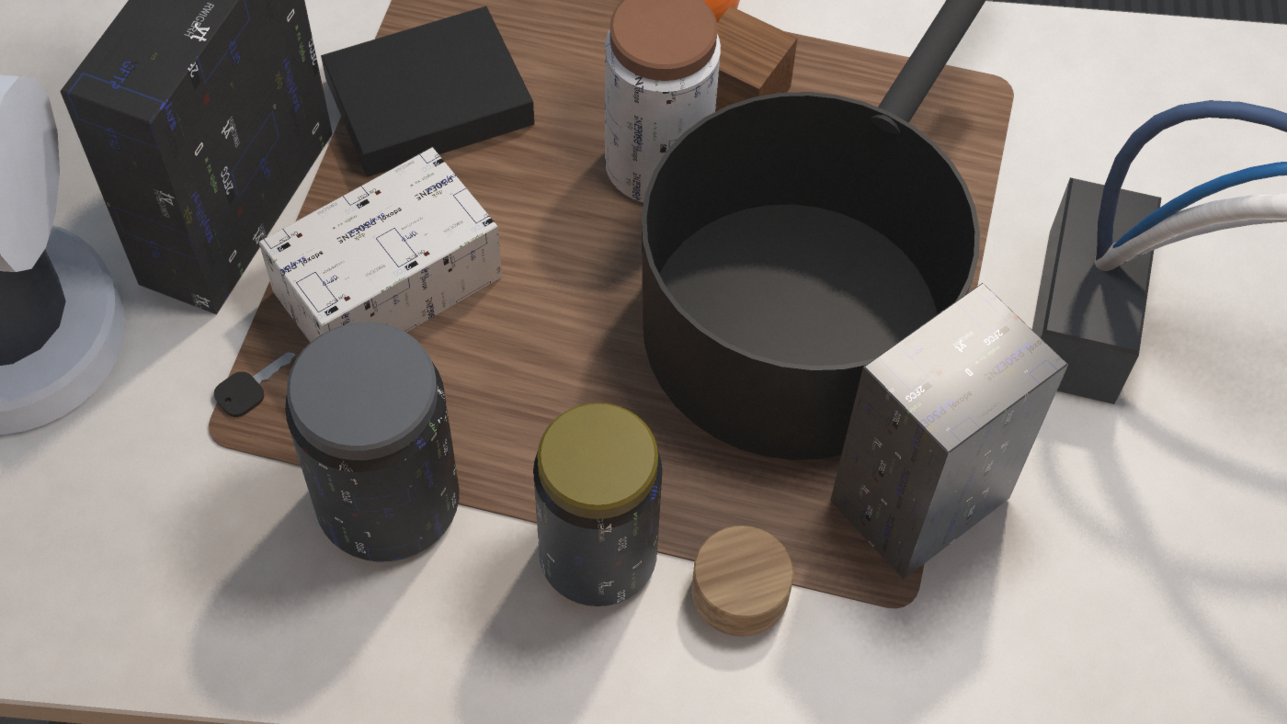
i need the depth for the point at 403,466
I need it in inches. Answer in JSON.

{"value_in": 38.4}

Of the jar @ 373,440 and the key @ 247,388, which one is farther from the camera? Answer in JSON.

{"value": "key"}

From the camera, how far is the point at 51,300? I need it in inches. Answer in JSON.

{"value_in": 43.1}

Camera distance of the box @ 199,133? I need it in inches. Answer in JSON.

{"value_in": 41.3}

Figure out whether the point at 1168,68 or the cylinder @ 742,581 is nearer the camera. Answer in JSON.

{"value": "cylinder @ 742,581"}

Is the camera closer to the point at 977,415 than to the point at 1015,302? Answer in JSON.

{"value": true}

